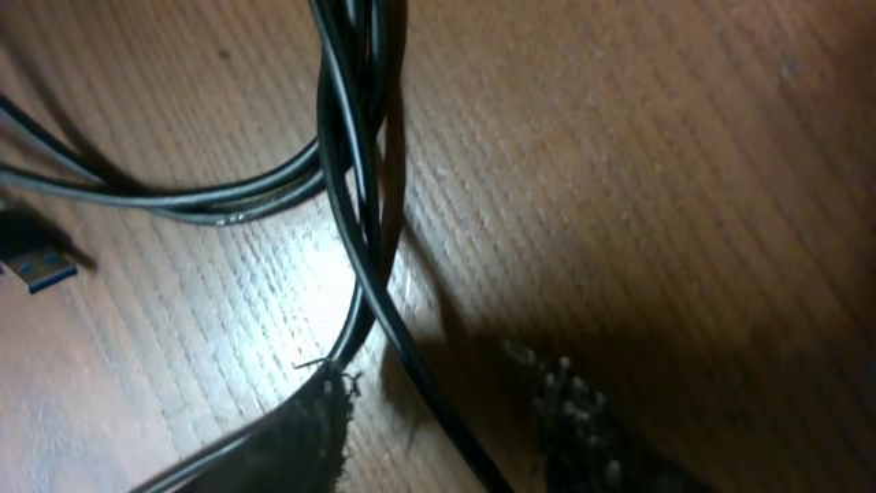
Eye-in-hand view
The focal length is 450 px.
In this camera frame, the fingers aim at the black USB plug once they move up.
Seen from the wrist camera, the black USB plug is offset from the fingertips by 11.2 cm left.
